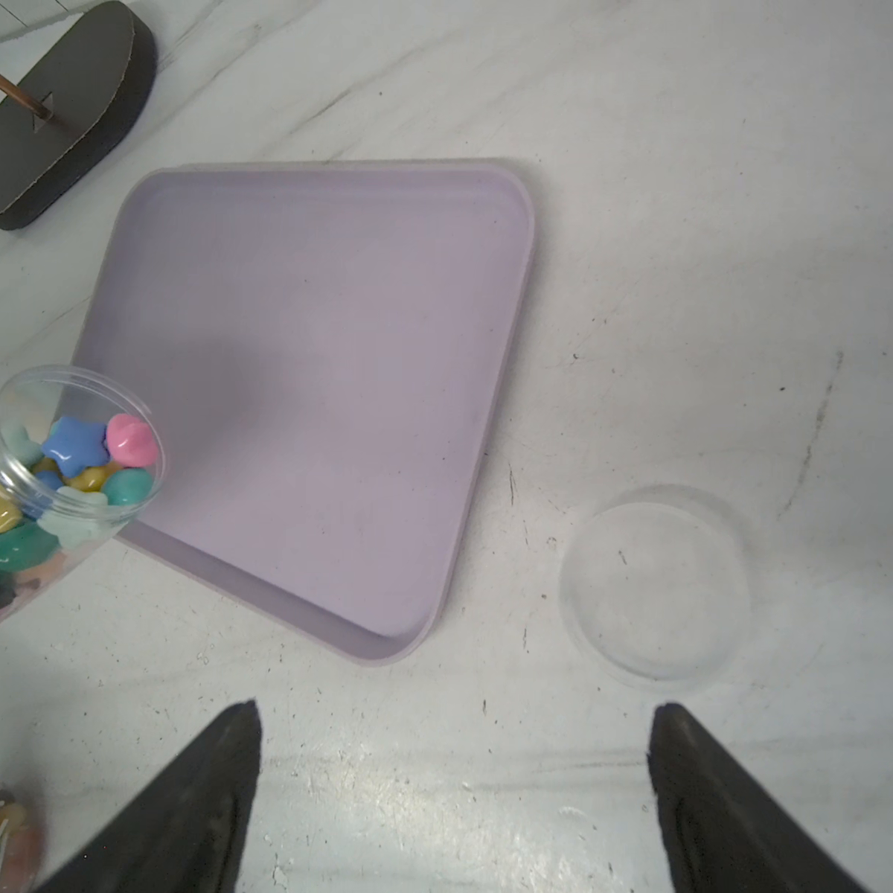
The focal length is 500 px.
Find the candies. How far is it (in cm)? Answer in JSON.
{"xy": [77, 463], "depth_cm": 19.2}
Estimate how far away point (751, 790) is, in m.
0.072
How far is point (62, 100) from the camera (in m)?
0.401
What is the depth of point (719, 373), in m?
0.195
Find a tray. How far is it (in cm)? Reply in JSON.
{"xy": [314, 370], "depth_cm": 27.1}
